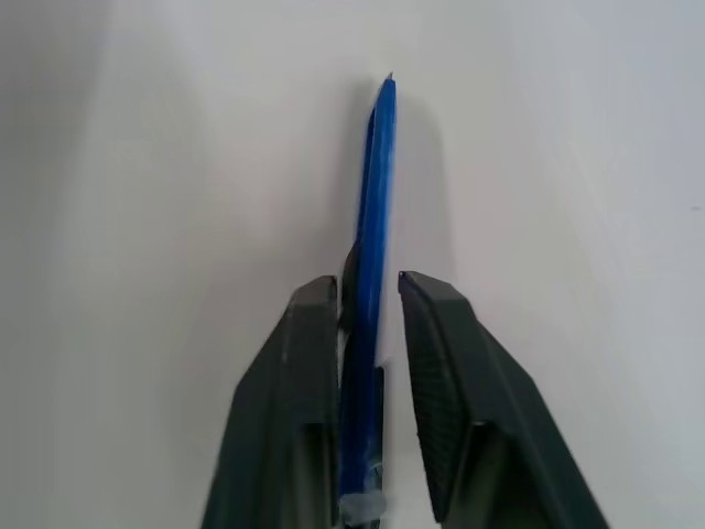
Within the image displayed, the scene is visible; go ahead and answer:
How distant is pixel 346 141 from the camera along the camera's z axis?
0.393ft

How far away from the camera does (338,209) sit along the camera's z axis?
0.372ft

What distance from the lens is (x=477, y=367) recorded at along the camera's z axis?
6.4cm

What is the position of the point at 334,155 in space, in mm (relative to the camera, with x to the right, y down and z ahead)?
(-3, -30, 121)

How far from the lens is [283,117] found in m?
0.125

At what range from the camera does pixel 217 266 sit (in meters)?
0.104

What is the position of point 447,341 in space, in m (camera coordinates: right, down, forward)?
(0.016, 0.012, 0.069)

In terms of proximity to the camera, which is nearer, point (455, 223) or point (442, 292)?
point (442, 292)

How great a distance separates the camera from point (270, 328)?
98 millimetres

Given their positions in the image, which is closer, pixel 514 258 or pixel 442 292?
pixel 442 292

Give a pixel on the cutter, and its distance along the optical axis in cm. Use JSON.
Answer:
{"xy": [372, 255], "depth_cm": 9.9}

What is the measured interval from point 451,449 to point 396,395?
0.118ft

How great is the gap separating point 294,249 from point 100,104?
0.067 m

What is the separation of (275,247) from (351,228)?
2.0 cm

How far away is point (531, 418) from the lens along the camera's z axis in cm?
6.0

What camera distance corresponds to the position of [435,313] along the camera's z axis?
74 millimetres

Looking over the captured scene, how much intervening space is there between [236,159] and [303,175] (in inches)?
0.75
